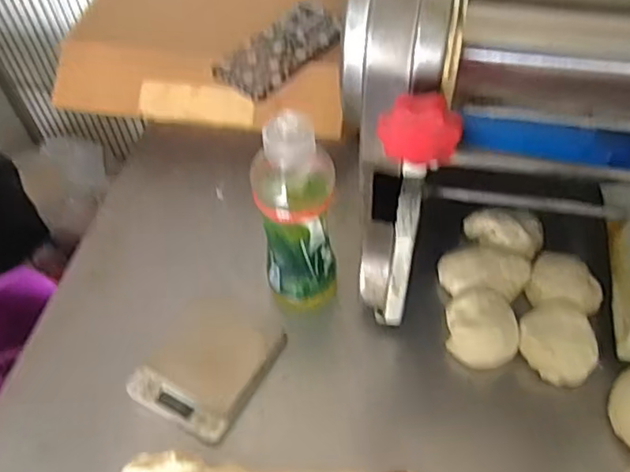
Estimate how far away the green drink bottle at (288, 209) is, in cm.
55.0
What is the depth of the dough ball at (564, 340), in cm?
56.6
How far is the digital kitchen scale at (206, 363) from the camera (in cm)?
58.5
